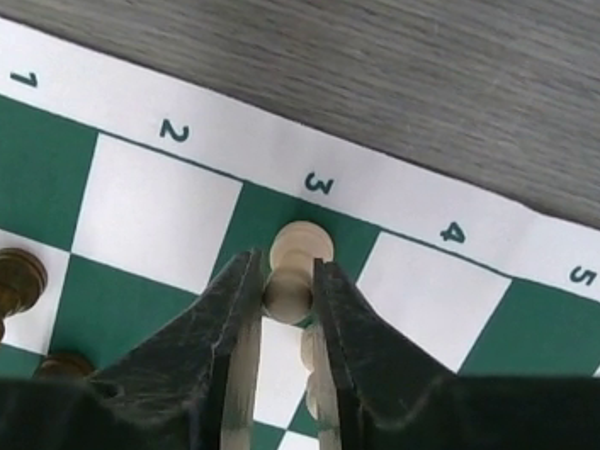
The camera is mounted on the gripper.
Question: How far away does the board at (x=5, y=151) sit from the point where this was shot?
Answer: 16.2 centimeters.

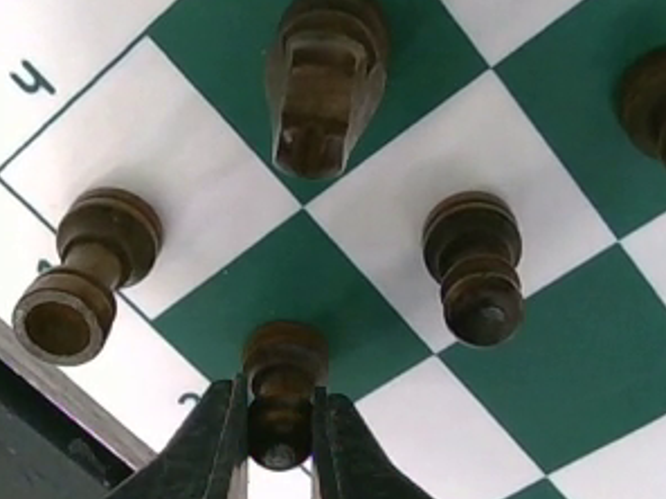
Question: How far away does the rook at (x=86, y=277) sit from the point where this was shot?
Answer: 12.5 centimeters.

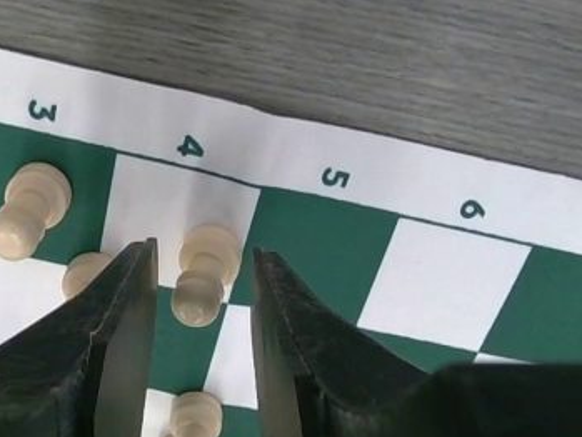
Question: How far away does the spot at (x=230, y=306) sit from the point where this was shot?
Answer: 18.1 centimeters.

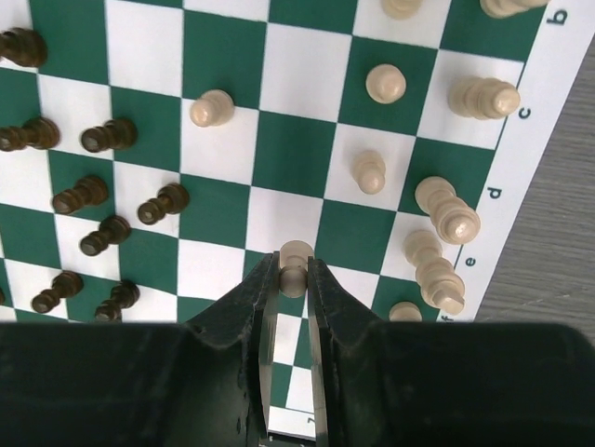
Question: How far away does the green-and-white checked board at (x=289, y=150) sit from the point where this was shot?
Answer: 17.5 centimeters.

